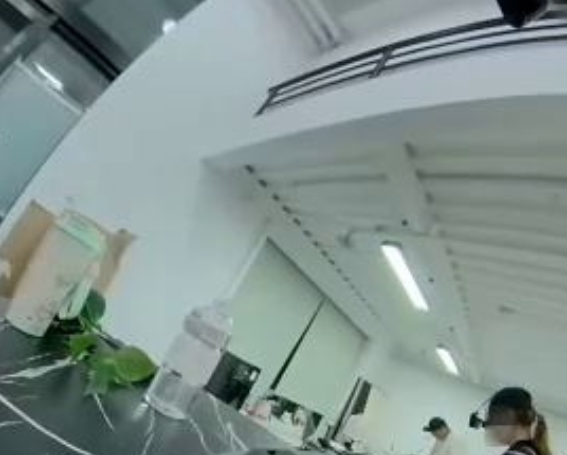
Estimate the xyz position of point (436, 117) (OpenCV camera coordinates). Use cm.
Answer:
(83.5, -62.7, 169.1)

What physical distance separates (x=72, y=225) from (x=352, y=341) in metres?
5.850

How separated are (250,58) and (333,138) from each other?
7.295ft

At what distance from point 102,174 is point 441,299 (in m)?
4.027

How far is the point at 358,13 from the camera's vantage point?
12.826 ft

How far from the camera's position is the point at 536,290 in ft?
8.540

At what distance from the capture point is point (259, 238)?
401.1 centimetres

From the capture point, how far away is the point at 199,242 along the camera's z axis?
3504 millimetres

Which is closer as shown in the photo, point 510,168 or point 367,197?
point 510,168

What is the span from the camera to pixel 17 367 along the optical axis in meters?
0.263

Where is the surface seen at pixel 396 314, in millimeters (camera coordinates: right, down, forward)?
(1872, 1370, 4943)

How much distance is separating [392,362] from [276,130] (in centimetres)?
510.2

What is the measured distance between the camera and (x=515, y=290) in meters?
2.796

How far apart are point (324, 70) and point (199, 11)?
1.575 m

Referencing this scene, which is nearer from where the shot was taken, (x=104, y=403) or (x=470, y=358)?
(x=104, y=403)

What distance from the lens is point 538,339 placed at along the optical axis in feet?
10.150

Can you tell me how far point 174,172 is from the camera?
3.295 metres

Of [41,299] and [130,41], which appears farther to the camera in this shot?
[130,41]

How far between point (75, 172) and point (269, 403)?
13.408ft

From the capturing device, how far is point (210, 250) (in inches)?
141.42

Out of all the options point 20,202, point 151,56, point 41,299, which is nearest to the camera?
point 41,299

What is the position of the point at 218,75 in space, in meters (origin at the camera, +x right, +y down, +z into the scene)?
(-0.713, -1.764, 3.577)

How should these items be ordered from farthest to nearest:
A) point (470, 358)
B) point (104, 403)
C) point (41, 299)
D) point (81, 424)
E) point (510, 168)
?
point (470, 358) > point (510, 168) > point (41, 299) > point (104, 403) > point (81, 424)
